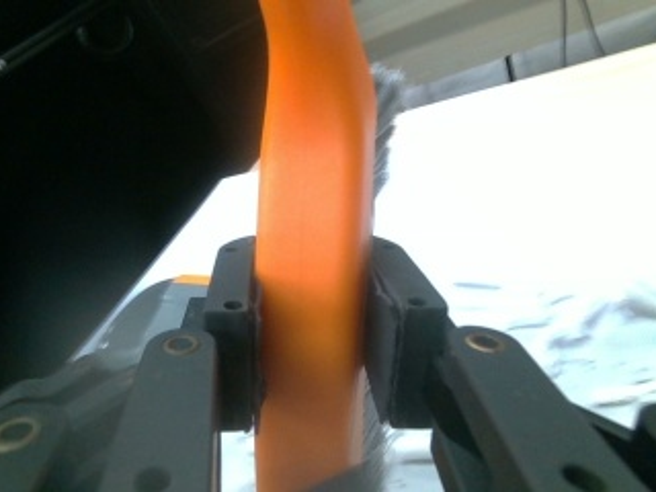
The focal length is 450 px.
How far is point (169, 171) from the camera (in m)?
1.066
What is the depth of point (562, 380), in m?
0.195
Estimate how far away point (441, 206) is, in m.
0.328
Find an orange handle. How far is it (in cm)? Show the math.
Location: (318, 124)
Edges: (257, 244), (368, 247)
Apparent size = sqrt((368 - 257)**2 + (247 - 244)**2) = 111 px
True size ~ 2.2 cm
Depth = focal length * true size / apparent size = 450 * 2.2 / 111 = 8.9 cm
